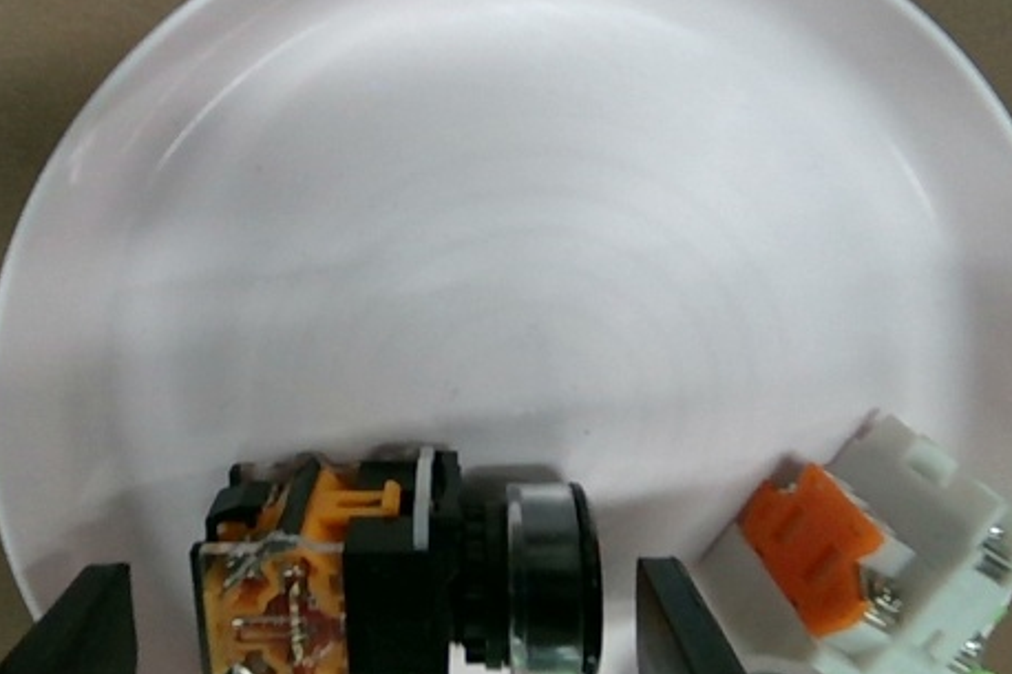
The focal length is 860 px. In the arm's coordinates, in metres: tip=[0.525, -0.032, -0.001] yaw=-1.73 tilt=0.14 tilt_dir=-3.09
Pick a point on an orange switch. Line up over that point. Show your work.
Orange switch: pixel (389, 580)
Going straight down, the gripper lands at: (383, 575)
Error right in the picture ~ 0.002 m
Error up in the picture ~ 0.015 m
Picture right, in the arm's axes = (cos(yaw), sin(yaw)) = (cos(-1.73), sin(-1.73)) = (-0.159, -0.987)
Picture up, in the arm's axes = (-sin(yaw), cos(yaw)) = (0.987, -0.159)
Move = error right * picture right + error up * picture up = 0.002 * (-0.159, -0.987) + 0.015 * (0.987, -0.159) = (0.014, -0.004) m
New position = tip + move = (0.525, -0.032) + (0.014, -0.004) = (0.539, -0.036) m
Length of the move = sqrt(0.014**2 + (-0.004)**2) = 0.015 m
Lined up before moving (within 0.02 m)? 0.015 < 0.02, so yes
